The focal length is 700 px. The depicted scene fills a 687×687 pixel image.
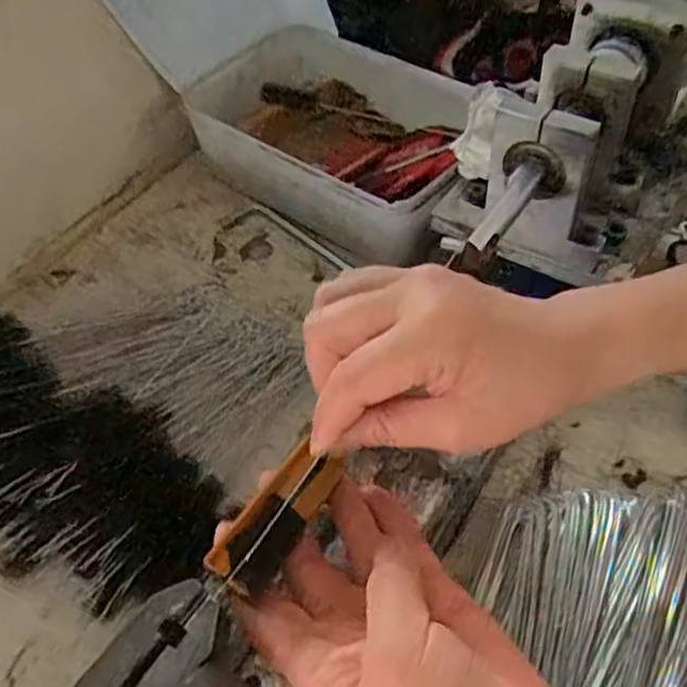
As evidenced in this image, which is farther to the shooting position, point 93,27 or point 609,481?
point 93,27

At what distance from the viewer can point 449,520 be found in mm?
404

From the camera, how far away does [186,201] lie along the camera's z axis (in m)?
0.67

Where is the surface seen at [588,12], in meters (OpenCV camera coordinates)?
(0.173, -0.234, 0.492)

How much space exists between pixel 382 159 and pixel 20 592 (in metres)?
0.45

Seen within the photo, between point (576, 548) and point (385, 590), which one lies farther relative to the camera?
point (576, 548)

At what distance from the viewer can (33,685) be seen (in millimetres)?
405

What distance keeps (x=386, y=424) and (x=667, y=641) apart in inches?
8.79

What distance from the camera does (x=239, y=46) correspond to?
673 mm

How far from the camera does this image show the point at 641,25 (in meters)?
0.47

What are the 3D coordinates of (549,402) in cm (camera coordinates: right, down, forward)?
(8.5, 2.4, 28.7)

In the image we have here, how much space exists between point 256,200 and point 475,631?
1.549 ft

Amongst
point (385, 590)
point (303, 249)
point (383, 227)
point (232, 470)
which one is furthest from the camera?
point (303, 249)

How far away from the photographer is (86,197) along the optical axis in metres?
0.72

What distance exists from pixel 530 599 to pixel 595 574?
0.141ft

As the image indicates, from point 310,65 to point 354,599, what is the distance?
0.57 m

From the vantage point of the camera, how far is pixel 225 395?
501mm

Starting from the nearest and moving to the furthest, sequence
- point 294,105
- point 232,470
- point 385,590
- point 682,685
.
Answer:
point 385,590 → point 682,685 → point 232,470 → point 294,105

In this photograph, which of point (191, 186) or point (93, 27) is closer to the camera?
point (93, 27)

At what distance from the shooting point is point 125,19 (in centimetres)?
58.7

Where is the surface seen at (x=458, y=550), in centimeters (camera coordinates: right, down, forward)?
(6.8, 12.2, 41.4)

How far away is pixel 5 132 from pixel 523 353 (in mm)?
591

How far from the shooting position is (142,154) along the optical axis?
68.5 centimetres
